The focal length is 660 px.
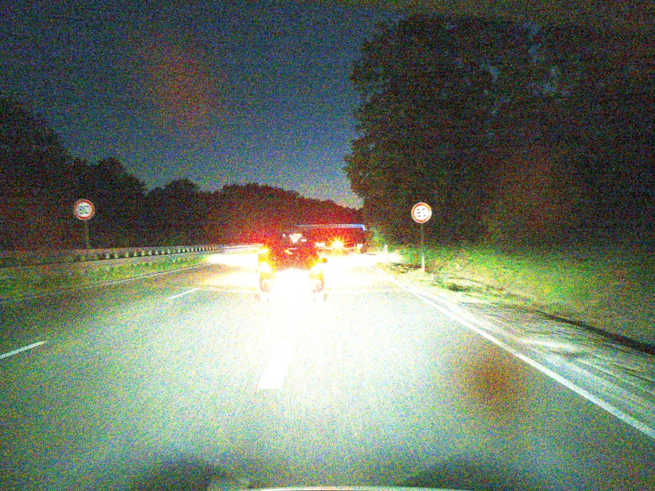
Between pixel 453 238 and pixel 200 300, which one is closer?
pixel 200 300

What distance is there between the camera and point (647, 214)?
21.1 m

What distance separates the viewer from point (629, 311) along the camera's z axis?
48.4 feet

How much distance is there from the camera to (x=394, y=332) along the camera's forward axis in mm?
11484

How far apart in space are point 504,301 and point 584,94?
12.7 metres

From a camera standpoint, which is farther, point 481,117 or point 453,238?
point 481,117

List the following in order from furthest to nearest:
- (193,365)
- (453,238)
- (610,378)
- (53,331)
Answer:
1. (453,238)
2. (53,331)
3. (193,365)
4. (610,378)

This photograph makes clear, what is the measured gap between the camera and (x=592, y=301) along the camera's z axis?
55.4ft

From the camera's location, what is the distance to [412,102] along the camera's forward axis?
38.2 m

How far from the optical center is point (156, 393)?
6.84 meters

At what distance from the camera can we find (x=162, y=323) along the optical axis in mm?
12461

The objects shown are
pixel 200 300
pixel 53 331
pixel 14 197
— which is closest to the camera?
pixel 53 331

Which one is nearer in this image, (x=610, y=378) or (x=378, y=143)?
(x=610, y=378)

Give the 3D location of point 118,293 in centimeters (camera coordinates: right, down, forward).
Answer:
(-613, 136, 1936)

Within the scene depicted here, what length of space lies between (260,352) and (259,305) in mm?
7072

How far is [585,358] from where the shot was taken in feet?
28.4

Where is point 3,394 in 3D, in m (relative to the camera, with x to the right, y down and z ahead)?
(-3.27, 1.43, 6.64)

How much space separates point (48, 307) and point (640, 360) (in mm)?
12446

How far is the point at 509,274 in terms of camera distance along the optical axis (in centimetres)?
2237

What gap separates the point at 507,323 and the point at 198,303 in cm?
803

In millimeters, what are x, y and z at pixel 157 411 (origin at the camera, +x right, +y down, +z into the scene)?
(-1577, 1471, 6136)

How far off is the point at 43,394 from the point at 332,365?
11.2ft

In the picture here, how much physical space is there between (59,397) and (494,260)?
70.9ft
